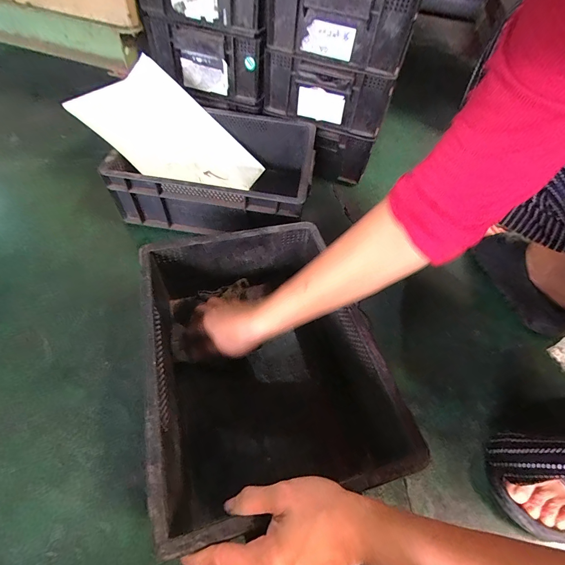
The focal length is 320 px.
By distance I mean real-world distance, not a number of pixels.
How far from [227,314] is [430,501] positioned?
323 millimetres

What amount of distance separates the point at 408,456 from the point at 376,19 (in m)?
0.626

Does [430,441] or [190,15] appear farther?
[190,15]

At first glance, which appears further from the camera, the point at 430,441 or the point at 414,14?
the point at 414,14

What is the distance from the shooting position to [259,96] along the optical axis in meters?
0.679

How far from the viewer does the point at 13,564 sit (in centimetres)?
30.7

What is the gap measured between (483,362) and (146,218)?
620 mm

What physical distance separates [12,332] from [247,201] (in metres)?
0.400

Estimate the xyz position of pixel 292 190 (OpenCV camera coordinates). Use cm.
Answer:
(2.2, -21.5, 75.2)

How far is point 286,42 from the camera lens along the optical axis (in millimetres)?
596

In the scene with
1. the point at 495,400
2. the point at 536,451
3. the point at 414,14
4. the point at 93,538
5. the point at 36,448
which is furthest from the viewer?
the point at 414,14

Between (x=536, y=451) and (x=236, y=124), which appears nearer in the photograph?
(x=536, y=451)

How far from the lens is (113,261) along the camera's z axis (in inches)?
22.52

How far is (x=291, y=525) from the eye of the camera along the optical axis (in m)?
0.227

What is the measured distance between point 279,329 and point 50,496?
12.31 inches

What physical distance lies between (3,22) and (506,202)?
1.082 meters

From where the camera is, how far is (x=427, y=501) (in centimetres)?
36.3

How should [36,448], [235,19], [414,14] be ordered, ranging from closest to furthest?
[36,448]
[414,14]
[235,19]

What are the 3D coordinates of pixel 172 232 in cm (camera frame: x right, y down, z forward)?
(-20.8, -9.4, 60.3)

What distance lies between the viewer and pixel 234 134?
0.672 meters

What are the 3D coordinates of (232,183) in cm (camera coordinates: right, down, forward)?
(-10.6, -20.9, 68.5)

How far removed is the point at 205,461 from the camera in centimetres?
37.3

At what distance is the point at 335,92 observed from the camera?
60.9 centimetres
